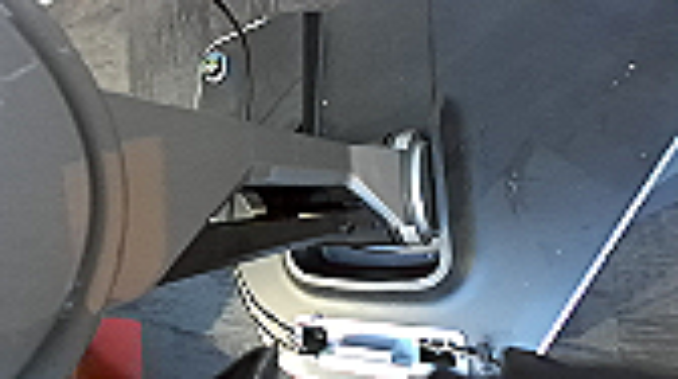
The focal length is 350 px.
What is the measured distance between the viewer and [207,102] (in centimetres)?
63.2

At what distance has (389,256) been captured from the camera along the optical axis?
481 millimetres

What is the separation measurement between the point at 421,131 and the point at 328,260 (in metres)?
0.223

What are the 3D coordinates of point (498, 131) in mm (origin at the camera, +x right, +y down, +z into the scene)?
(190, -69, 395)

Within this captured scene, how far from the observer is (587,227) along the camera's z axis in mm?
347

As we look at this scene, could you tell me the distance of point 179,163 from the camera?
149mm

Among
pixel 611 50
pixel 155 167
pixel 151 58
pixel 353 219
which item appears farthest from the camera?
pixel 151 58

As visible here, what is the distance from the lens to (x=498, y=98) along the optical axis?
39.9cm

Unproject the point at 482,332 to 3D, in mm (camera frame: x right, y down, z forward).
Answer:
(167, 153, 383)

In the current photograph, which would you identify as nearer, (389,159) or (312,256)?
(389,159)

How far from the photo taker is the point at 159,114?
14.3 centimetres

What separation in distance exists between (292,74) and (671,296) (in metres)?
0.687

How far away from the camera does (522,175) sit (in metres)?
0.378

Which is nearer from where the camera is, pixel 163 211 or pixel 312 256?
pixel 163 211

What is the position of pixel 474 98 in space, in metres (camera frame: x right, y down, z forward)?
(0.169, -0.110, 0.412)

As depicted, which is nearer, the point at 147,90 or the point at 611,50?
the point at 611,50

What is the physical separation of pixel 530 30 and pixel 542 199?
0.190 m

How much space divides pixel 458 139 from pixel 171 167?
349mm

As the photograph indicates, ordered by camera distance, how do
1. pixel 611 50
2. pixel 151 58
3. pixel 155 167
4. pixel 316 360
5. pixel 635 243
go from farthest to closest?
pixel 151 58, pixel 635 243, pixel 316 360, pixel 611 50, pixel 155 167

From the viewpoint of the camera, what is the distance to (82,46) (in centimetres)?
132.2

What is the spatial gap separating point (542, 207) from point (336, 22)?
1.361 ft

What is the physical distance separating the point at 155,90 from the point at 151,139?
114.8cm

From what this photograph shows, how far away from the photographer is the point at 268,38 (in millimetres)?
580
